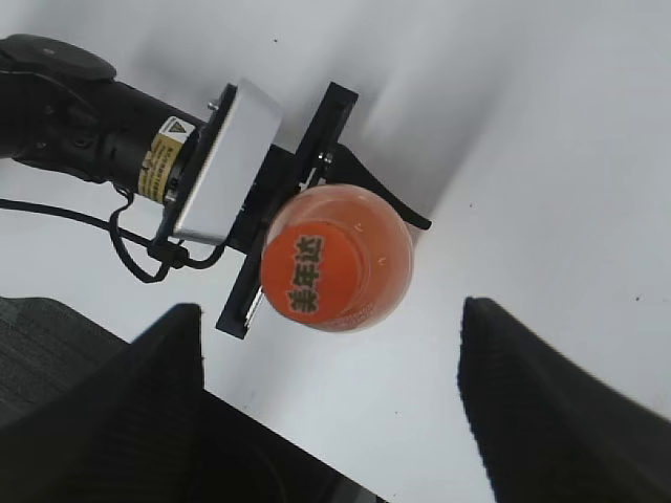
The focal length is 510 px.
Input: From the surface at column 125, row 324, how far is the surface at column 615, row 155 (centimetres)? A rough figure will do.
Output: 39
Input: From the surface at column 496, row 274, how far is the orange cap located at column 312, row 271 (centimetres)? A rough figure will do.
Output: 26
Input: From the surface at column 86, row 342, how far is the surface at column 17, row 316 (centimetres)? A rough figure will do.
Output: 20
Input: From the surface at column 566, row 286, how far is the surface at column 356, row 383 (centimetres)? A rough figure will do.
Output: 17
